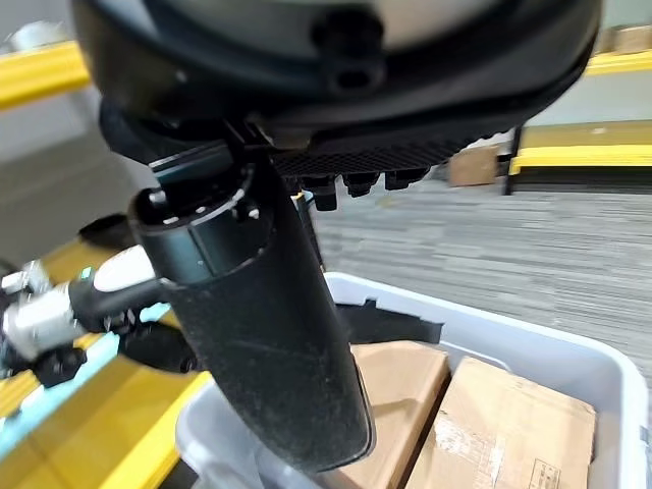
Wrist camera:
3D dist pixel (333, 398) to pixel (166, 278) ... 2.1 inches
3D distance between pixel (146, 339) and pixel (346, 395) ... 9.0 inches
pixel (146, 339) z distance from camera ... 9.9 inches
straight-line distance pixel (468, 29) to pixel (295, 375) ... 2.9 inches
